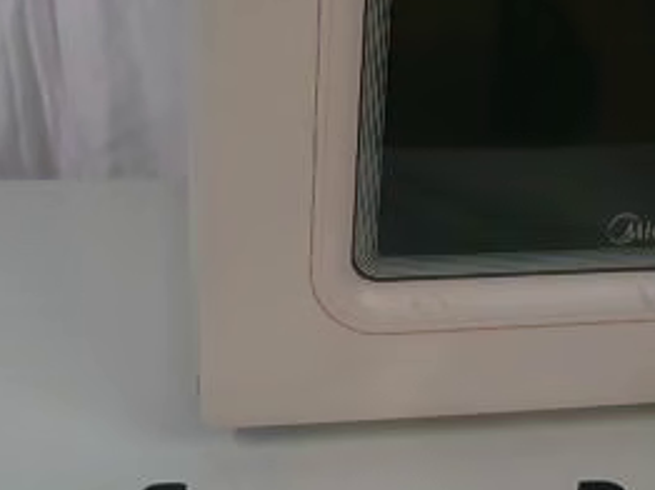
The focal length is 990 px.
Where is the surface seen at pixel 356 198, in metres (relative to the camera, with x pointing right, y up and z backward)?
(0.010, 0.016, -0.341)

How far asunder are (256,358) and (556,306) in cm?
11.3

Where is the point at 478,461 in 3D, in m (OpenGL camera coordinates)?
(0.058, -0.082, -0.385)

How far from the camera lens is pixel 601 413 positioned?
1.345 feet

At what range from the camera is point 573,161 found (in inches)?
13.83

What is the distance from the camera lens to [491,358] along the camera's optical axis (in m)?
0.377

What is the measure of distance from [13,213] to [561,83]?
36.9 centimetres

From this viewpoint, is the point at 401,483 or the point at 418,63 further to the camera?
the point at 401,483

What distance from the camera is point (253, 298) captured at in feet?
1.145

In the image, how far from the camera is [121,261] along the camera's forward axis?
1.764ft

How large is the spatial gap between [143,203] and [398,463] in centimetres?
28.7

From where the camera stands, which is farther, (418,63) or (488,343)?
(488,343)

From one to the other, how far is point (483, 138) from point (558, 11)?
0.050m

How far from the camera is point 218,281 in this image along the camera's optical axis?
343 millimetres

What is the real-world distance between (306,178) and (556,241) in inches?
3.90

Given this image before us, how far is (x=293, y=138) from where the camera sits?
1.059ft

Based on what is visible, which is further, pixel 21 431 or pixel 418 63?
pixel 21 431

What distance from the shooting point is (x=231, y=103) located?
313 mm

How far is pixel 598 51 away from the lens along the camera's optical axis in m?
0.333

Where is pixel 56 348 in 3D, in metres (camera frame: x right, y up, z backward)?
(-0.124, -0.047, -0.457)

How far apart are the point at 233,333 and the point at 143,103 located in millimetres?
376
